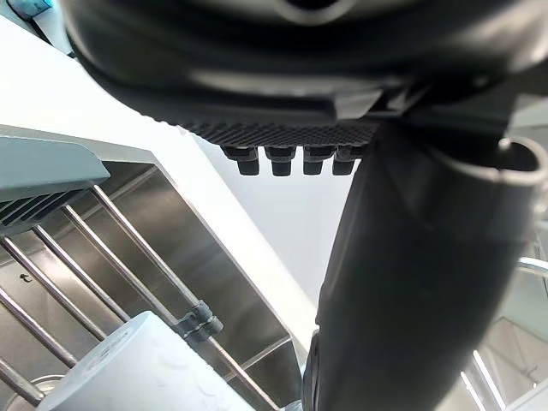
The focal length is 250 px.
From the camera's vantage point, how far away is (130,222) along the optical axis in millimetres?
384

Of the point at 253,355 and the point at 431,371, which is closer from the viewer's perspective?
the point at 431,371

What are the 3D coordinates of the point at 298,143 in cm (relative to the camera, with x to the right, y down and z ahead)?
(0.3, -2.3, 7.8)

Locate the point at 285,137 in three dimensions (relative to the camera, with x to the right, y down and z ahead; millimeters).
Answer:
(0, -22, 71)

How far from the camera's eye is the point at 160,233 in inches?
15.75

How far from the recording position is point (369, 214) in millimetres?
54

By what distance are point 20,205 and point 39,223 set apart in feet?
0.16

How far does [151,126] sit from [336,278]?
0.61 metres

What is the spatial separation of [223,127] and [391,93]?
3.8 cm

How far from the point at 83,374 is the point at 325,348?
13.6cm

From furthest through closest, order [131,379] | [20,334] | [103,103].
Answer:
[103,103]
[20,334]
[131,379]

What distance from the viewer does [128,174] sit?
35.4cm

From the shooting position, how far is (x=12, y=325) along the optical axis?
0.664ft

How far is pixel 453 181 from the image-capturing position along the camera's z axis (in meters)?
0.04

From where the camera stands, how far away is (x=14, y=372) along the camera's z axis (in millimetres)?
154

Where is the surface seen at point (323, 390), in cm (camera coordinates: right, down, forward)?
(1.1, 5.3, 7.9)

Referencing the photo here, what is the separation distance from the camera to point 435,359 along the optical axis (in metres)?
0.06

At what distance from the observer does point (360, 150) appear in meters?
0.10

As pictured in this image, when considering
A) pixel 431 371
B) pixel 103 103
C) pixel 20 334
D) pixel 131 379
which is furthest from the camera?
pixel 103 103

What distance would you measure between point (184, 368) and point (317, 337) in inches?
4.10

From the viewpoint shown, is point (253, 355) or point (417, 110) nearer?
point (417, 110)

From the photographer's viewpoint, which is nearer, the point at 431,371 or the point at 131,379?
the point at 431,371

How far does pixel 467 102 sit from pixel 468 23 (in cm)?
1.2
